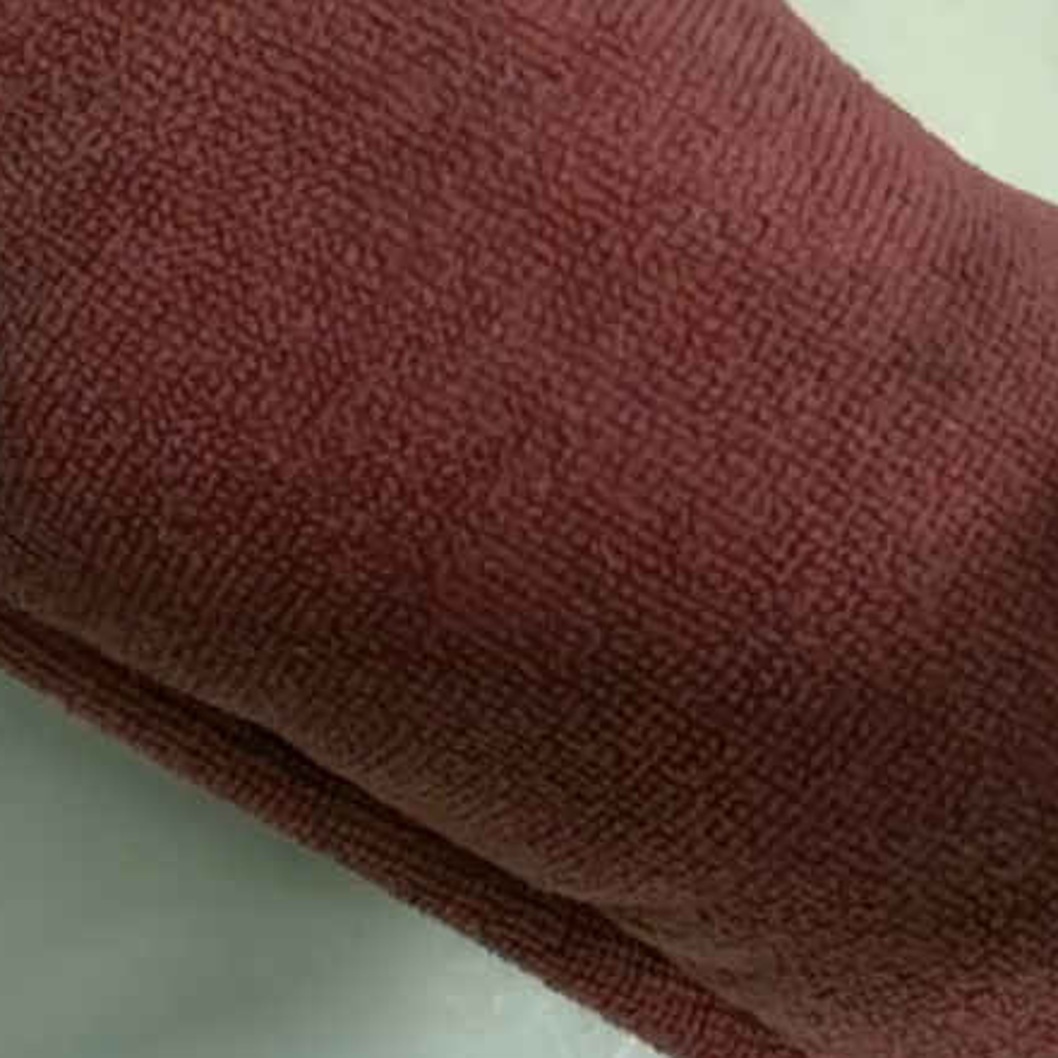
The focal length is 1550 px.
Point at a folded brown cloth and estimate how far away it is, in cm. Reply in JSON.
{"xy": [524, 461], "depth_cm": 10.6}
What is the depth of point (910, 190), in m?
0.12
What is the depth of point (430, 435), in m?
0.11
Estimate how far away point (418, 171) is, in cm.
11.0
